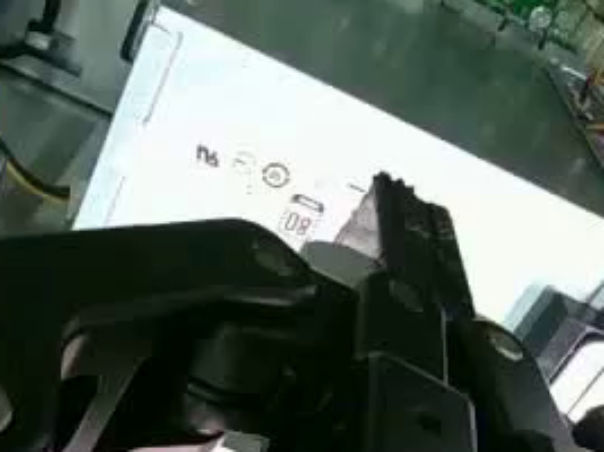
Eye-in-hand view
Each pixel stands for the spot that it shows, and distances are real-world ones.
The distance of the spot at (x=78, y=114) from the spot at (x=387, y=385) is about 0.296 m.
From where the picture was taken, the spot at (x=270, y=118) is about 0.216 m away.
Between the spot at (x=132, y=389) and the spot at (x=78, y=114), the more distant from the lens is the spot at (x=78, y=114).
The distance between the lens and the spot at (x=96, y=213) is 0.230 m.
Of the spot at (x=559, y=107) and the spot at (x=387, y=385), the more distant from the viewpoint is the spot at (x=559, y=107).
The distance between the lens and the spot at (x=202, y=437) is 0.119 m.
